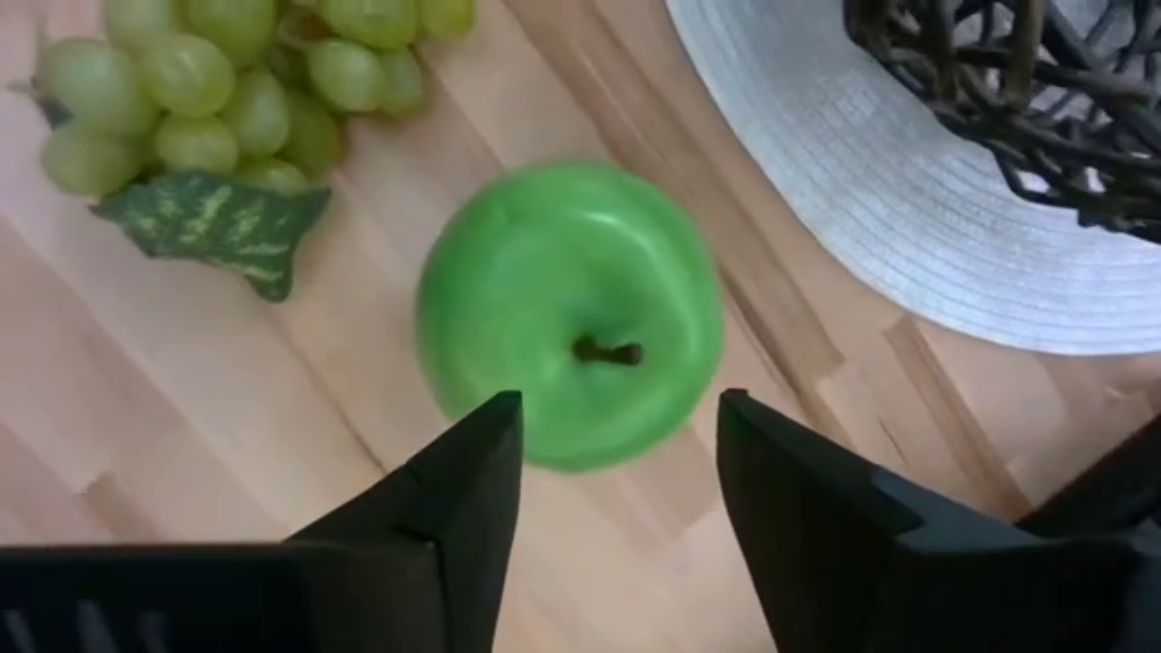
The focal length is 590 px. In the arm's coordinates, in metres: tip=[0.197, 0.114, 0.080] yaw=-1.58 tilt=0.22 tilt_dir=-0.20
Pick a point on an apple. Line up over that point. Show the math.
Apple: at (570, 307)
Where the gripper would land: (618, 383)
Offset right in the picture ≈ -0.011 m
Offset up in the picture ≈ 0.017 m
Picture right, in the arm's axes = (cos(yaw), sin(yaw)) = (cos(-1.58), sin(-1.58)) = (-0.009, -1.000)
Picture up, in the arm's axes = (-sin(yaw), cos(yaw)) = (1.000, -0.009)
Move = offset right × picture right + offset up × picture up = -0.011 × (-0.009, -1.000) + 0.017 × (1.000, -0.009) = (0.017, 0.011) m
Goal = tip + move = (0.197, 0.114) + (0.017, 0.011) = (0.214, 0.125) m
Distance to move = √(0.017² + 0.011²) = 0.02025 m
Lined up before the move (within 0.02 m)? 0.02025 ≥ 0.02, so no
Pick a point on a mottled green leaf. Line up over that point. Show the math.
Mottled green leaf: at (191, 216)
Where the gripper would land: (618, 383)
Offset right in the picture ≈ -0.105 m
Offset up in the picture ≈ 0.038 m
Picture right, in the arm's axes = (cos(yaw), sin(yaw)) = (cos(-1.58), sin(-1.58)) = (-0.009, -1.000)
Picture up, in the arm's axes = (-sin(yaw), cos(yaw)) = (1.000, -0.009)
Move = offset right × picture right + offset up × picture up = -0.105 × (-0.009, -1.000) + 0.038 × (1.000, -0.009) = (0.039, 0.105) m
Goal = tip + move = (0.197, 0.114) + (0.039, 0.105) = (0.236, 0.219) m
Distance to move = √(0.039² + 0.105²) = 0.112 m
Lined up before the move (within 0.02 m)? 0.112 ≥ 0.02, so no
